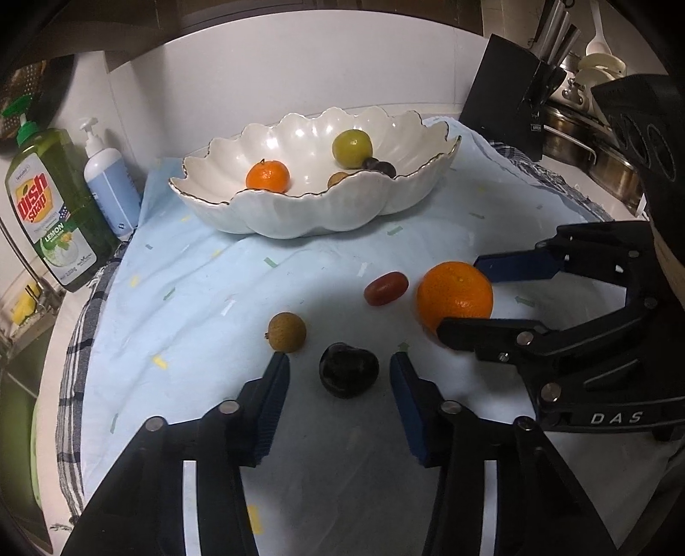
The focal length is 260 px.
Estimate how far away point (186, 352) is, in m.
0.147
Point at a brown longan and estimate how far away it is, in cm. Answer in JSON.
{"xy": [287, 332], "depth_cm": 13.8}
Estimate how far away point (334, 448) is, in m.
0.108
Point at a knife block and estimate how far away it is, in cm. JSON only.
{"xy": [518, 107], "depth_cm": 26.9}
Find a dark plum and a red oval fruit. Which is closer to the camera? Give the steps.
Dark plum: at (349, 370), depth ≈ 11.6 cm
Red oval fruit: at (385, 288), depth ≈ 15.8 cm
Comparison: 11.6 < 15.8
Answer: dark plum
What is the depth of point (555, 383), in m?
0.060
